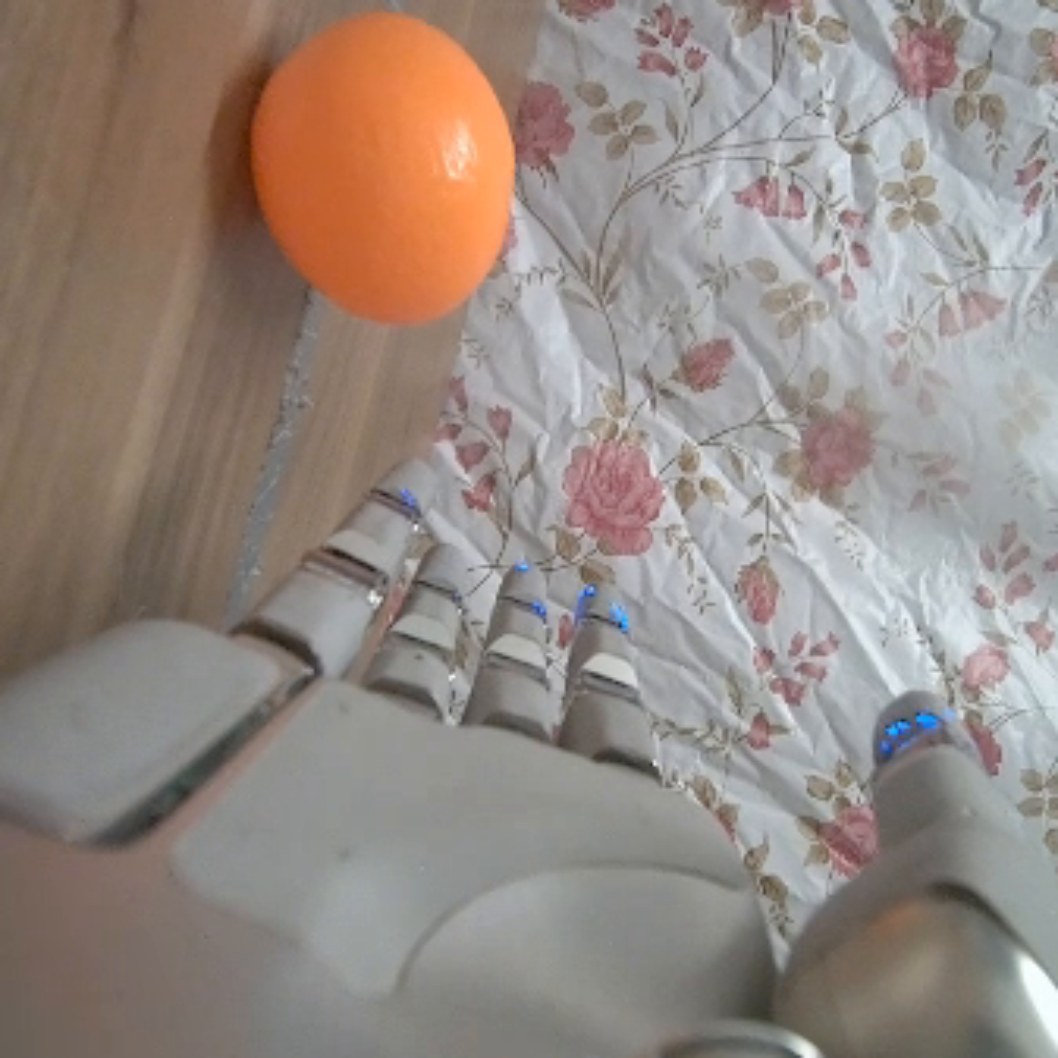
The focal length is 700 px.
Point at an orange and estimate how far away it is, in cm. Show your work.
Location: (378, 130)
Edges: (277, 243), (494, 98)
Span in pixels = √((494 − 277)² + (243 − 98)²) = 261 px
Actual span ≈ 7.1 cm
Distance = focal length × actual span / span in pixels = 700 × 7.1 / 261 = 19.0 cm
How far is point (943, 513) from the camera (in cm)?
53.9
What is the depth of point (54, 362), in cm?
14.8
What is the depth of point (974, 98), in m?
0.52
